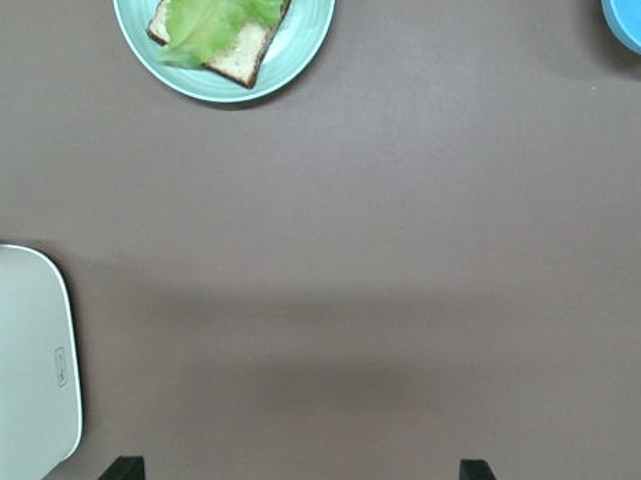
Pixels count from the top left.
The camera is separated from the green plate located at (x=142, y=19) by 500 mm.
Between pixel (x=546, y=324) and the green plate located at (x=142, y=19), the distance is 481 mm.
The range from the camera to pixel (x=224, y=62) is 493 mm.
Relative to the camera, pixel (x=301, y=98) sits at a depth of 511 mm.
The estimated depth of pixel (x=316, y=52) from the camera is 507 mm.
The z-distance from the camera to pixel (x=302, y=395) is 542 mm.
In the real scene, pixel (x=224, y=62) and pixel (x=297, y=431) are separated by 370 mm, point to point.
